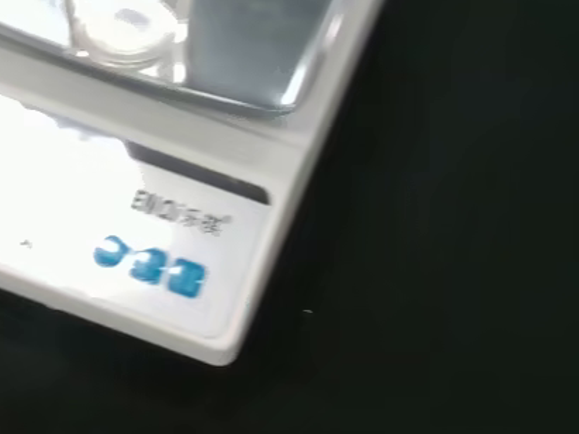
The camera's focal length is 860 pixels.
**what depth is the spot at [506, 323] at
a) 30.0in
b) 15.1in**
b

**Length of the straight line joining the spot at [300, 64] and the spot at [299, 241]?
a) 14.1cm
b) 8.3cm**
b

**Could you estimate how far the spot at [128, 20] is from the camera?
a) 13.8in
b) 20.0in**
a

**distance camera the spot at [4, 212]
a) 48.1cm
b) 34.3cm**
b

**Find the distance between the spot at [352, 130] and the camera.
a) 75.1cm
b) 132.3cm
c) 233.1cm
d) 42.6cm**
d

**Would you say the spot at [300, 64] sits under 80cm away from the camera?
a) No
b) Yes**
b

